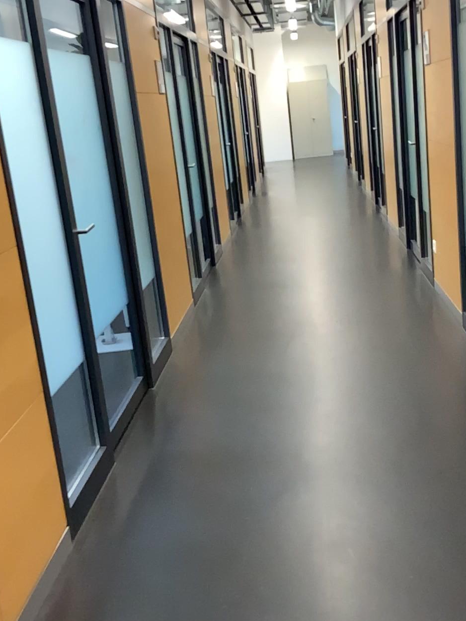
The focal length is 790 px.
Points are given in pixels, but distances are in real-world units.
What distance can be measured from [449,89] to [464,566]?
9.59ft

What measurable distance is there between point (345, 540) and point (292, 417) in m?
1.09

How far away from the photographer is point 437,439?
3.29m

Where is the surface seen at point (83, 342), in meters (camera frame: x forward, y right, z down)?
(3.36, -0.62, 0.14)

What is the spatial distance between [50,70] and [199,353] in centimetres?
205

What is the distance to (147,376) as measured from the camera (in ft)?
14.2

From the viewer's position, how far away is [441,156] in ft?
15.5

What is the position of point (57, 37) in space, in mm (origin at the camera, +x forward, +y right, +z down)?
(3345, -735, -1148)

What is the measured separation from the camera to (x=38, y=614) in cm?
243

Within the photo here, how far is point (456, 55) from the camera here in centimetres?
427

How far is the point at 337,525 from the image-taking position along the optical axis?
8.98 feet

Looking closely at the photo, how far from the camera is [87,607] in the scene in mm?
2458

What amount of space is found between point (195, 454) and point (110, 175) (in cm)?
154

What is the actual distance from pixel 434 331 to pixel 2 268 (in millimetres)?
2999

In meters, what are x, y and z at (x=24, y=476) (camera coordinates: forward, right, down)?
(2.49, -0.65, 0.52)

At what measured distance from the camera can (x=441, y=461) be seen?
10.2ft

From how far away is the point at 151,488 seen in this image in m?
3.18
